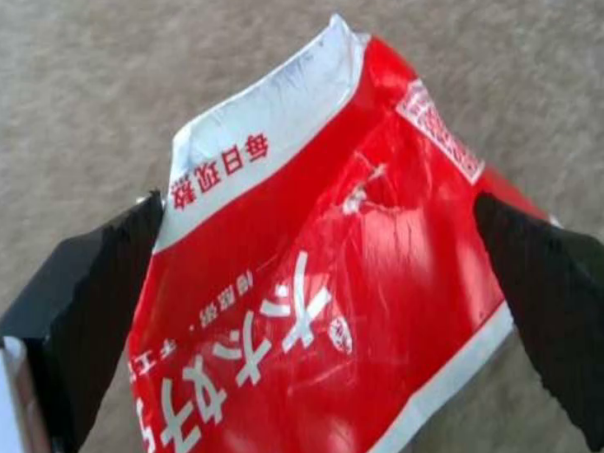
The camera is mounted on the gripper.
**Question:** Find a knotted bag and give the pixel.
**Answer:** I can't answer that: there isn't a knotted bag in the photo.

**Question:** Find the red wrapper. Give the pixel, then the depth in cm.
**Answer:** (321,303), 12.7 cm

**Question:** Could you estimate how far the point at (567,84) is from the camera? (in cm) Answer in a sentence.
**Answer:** From where the picture was taken, the point at (567,84) is about 15.7 cm away.

